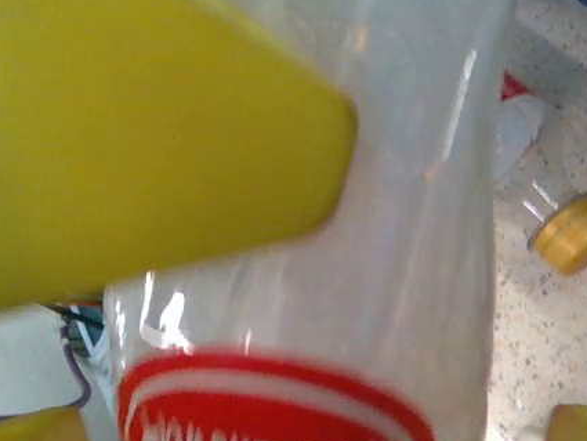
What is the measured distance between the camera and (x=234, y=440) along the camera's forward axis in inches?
2.48

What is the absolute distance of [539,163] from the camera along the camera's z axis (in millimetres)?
252

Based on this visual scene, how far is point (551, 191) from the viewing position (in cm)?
24.7

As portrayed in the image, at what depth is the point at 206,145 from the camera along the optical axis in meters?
0.045

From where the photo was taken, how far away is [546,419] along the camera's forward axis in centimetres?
23.3

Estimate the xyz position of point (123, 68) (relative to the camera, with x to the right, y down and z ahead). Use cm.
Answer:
(-1.2, -1.1, 3.9)

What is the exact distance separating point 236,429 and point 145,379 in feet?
0.047

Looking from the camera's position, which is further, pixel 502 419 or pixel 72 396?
pixel 72 396

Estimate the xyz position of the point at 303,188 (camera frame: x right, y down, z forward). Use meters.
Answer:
(0.001, -0.003, 0.052)

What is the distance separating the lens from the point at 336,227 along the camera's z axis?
67 millimetres

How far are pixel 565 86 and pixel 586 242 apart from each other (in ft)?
0.295

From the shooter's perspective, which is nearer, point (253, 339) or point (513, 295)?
point (253, 339)

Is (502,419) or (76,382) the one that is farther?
(76,382)

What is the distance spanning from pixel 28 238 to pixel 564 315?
0.799ft

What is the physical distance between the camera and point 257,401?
63 millimetres

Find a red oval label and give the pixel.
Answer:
(292, 394)

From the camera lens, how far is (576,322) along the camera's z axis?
0.232m
